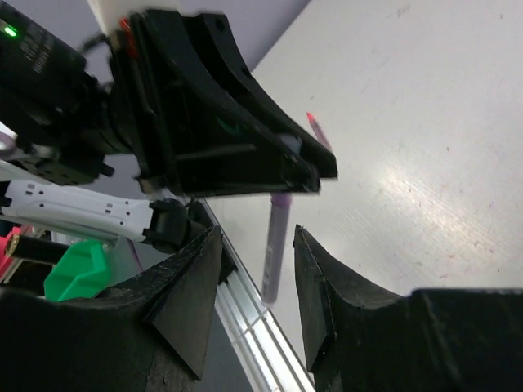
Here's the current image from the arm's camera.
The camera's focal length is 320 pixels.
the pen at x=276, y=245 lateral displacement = Right: 1.0 cm.
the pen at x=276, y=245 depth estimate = 19.2 cm.
